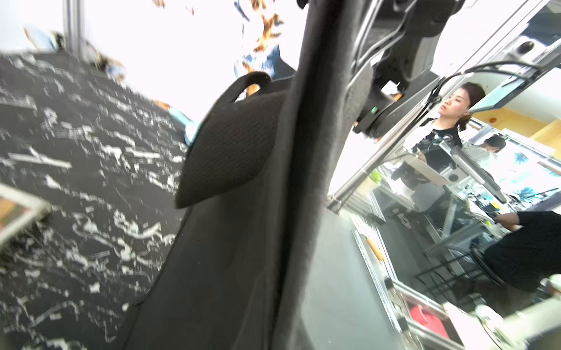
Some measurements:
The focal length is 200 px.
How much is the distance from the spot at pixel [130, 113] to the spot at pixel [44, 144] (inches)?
~8.3 inches.
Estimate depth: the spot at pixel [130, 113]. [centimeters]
~56.1 centimeters.
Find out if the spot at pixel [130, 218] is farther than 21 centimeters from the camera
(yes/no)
Yes.
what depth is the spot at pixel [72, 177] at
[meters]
~0.370 meters.
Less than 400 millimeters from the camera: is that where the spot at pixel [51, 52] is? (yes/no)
No.
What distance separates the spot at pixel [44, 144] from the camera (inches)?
~15.0 inches.
